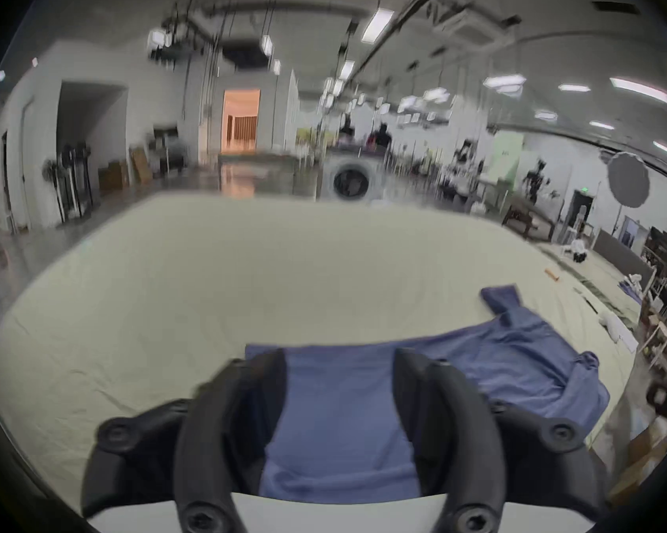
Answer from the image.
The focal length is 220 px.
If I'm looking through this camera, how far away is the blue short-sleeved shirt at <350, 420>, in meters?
Depth: 0.225 m.
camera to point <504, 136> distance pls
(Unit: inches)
It's 155.6 in away.
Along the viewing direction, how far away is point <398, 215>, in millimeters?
Close to 983 mm.
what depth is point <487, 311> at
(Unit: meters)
About 0.438 m from the camera.
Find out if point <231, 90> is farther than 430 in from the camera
No
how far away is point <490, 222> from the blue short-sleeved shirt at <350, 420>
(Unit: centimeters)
roughly 143.7 cm
